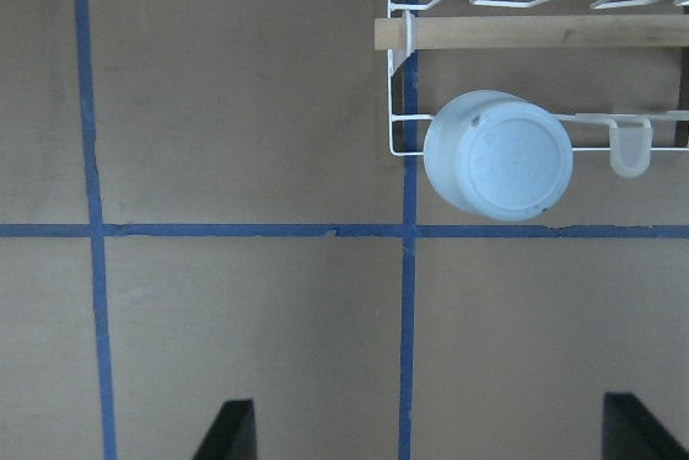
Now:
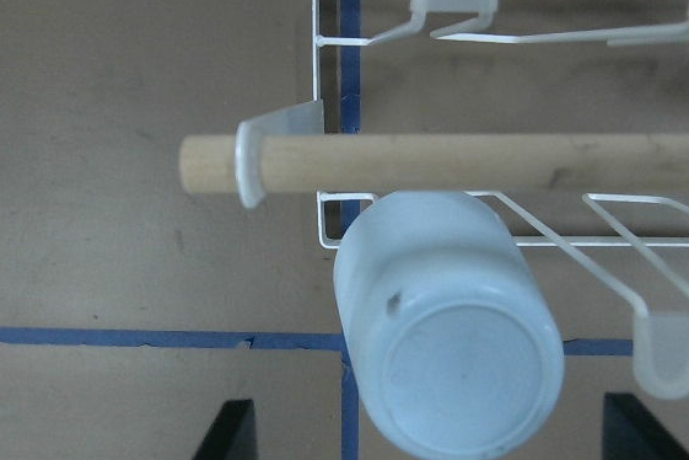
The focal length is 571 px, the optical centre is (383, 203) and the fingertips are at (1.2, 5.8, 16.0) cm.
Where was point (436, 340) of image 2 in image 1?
[500, 140]
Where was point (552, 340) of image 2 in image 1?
[564, 140]
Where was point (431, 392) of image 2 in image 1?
[497, 172]
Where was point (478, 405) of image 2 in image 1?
[523, 180]
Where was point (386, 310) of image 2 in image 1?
[471, 124]
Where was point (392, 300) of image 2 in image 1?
[474, 119]
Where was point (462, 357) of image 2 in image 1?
[514, 151]
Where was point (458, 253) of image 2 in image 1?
[508, 100]
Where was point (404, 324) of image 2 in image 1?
[482, 130]
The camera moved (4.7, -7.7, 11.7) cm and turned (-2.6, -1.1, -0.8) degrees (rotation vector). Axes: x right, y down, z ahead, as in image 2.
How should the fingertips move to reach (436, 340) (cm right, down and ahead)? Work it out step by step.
In image 1: (500, 140)
Lens distortion: small
Without the rotation = (500, 140) rotated by (2.6, 1.1, 0.8) degrees = (513, 115)
Disparity in y = 115 − 340 = -225 px
Pixels from centre = 115 − 203 = -88 px
Depth = (focal length × move down − pixels from centre × move ahead) ÷ disparity = (571 × (-7.7) − (-88) × 11.7) ÷ (-225) = (-4396.7 − (-1029.6)) ÷ (-225) = -3367.1 ÷ (-225) = 15.0 cm
Right of the camera = (x − centre x) × depth ÷ focal length = (436 − 383) × 15.0 ÷ 571 = 1.4 cm
Down from the camera = (y − centre y) × depth ÷ focal length = (340 − 203) × 15.0 ÷ 571 = 3.6 cm
Offset = (right, down, depth) − fingertips = (1.4, 3.6, 15.0) − (1.2, 5.8, 16.0) = (0.2, -2.2, -1.0) cm
Would closing now pinch that exact spot? no
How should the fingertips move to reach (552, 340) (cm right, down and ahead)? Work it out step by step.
In image 1: (564, 140)
Lens distortion: small
Without the rotation = (564, 140) rotated by (2.6, 1.1, 0.8) degrees = (578, 116)
Disparity in y = 116 − 340 = -224 px
Pixels from centre = 116 − 203 = -87 px
Depth = (focal length × move down − pixels from centre × move ahead) ÷ disparity = (571 × (-7.7) − (-87) × 11.7) ÷ (-224) = (-4396.7 − (-1017.9)) ÷ (-224) = -3378.8 ÷ (-224) = 15.1 cm
Right of the camera = (x − centre x) × depth ÷ focal length = (552 − 383) × 15.1 ÷ 571 = 4.5 cm
Down from the camera = (y − centre y) × depth ÷ focal length = (340 − 203) × 15.1 ÷ 571 = 3.6 cm
Offset = (right, down, depth) − fingertips = (4.5, 3.6, 15.1) − (1.2, 5.8, 16.0) = (3.3, -2.2, -0.9) cm
Would closing now pinch that exact spot? no
